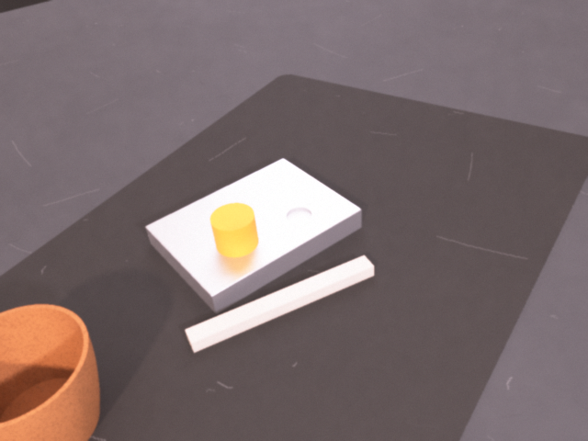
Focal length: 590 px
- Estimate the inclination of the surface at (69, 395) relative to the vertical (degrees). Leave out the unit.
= 4
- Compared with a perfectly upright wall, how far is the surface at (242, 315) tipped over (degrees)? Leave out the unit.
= 89
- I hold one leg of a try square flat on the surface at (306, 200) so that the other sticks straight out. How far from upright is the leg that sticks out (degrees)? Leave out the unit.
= 0
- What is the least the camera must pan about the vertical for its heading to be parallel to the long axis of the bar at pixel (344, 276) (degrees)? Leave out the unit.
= 68
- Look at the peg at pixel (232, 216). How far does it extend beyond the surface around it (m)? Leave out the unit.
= 0.018
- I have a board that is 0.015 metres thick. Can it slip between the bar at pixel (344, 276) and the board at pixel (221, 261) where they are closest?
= no
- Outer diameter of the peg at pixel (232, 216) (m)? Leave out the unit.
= 0.023
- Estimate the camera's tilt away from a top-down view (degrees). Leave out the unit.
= 51
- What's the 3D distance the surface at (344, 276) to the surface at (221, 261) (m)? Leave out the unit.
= 0.063
